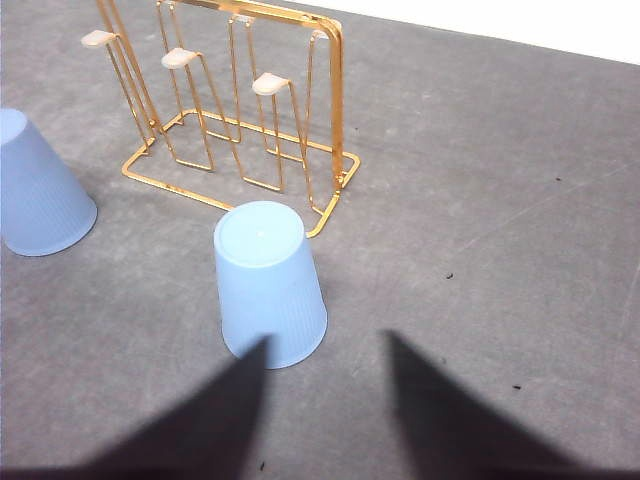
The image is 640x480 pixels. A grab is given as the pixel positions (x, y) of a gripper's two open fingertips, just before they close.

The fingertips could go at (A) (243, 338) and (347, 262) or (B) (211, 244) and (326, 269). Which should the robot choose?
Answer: B

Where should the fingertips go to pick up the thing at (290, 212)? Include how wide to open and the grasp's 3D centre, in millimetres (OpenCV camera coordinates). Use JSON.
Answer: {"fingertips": [[199, 281], [327, 257]], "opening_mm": 83, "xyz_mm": [-41, 20, 292]}

